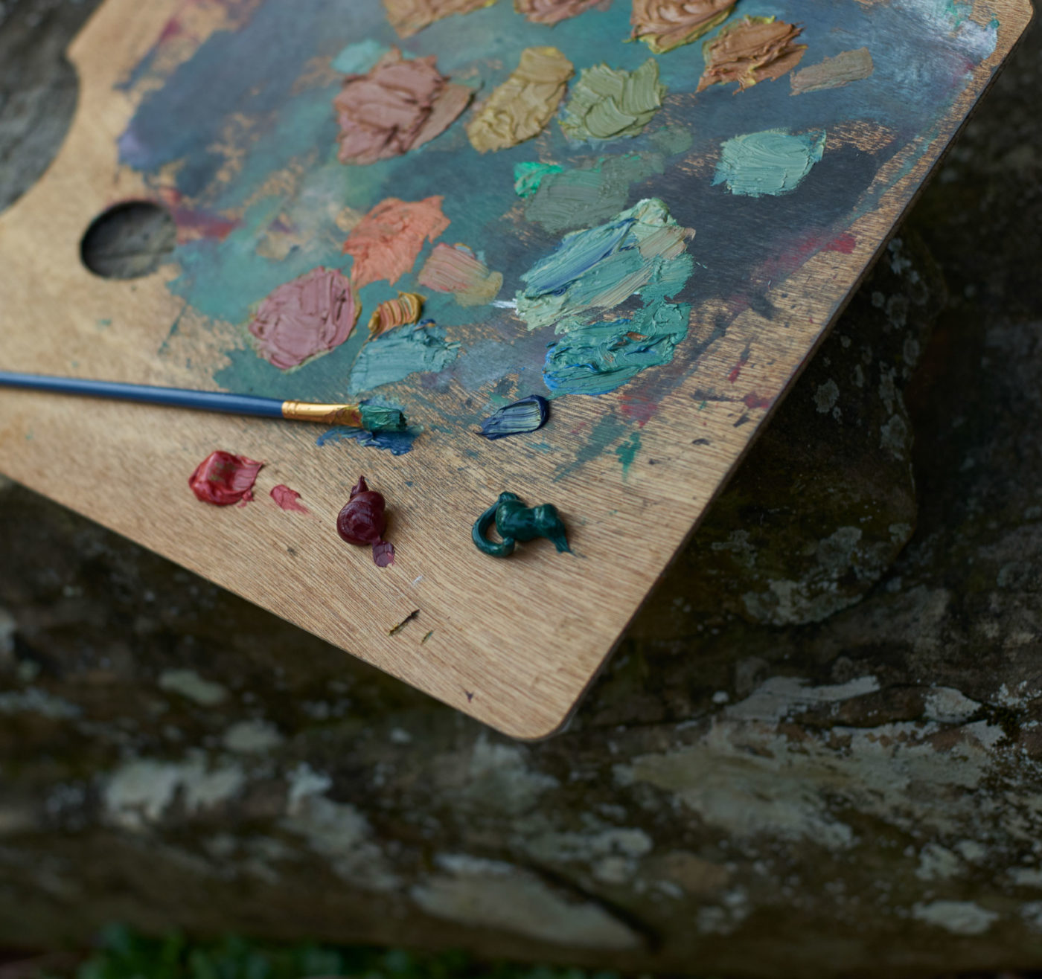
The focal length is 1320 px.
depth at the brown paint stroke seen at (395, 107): 439 mm
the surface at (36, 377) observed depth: 428 mm
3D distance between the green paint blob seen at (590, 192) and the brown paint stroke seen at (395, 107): 92 mm
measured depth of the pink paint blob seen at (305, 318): 407 mm
